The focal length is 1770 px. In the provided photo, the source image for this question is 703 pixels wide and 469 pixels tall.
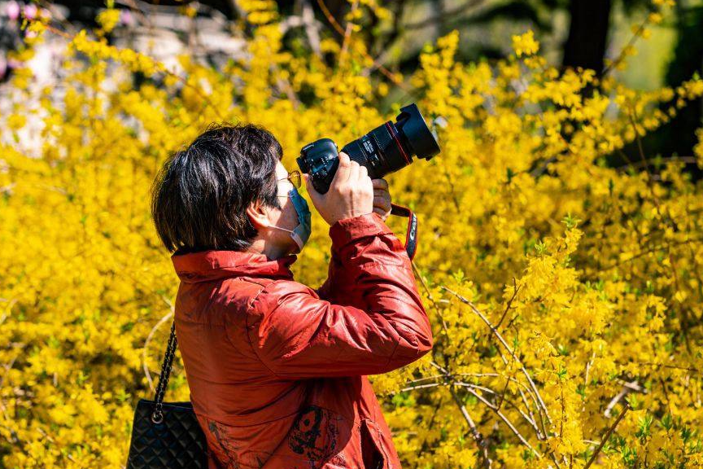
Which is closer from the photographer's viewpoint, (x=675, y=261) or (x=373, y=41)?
(x=675, y=261)

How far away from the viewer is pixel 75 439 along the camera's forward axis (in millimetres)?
5357

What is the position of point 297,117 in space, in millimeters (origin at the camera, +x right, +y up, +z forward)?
(-242, 523, 7912)

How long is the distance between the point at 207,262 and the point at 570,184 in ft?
13.4

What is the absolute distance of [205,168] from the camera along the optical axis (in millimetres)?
3385

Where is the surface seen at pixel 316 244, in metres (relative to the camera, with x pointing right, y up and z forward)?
(-0.12, -0.04, 6.38)

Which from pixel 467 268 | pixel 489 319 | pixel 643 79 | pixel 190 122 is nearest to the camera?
pixel 489 319

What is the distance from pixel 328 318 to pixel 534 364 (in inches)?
53.4

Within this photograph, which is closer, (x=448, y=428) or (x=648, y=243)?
(x=448, y=428)

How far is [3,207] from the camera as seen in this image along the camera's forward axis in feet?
27.8

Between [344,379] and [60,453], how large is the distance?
2.25 metres

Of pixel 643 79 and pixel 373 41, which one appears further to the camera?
pixel 643 79

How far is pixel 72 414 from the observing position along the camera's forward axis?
6.02 m

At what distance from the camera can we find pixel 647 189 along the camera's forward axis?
6.95 meters

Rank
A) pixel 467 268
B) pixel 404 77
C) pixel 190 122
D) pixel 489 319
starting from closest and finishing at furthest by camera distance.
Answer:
1. pixel 489 319
2. pixel 467 268
3. pixel 190 122
4. pixel 404 77

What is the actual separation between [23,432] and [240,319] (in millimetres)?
2591

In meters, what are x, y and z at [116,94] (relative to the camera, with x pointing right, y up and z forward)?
(-1.15, 0.68, 8.65)

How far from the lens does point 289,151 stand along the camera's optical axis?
749 cm

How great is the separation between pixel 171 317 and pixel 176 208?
8.04 ft

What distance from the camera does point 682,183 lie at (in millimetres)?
7606

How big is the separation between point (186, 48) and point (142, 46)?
5438 mm

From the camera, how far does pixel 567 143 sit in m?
6.89

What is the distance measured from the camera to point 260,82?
8.65 m
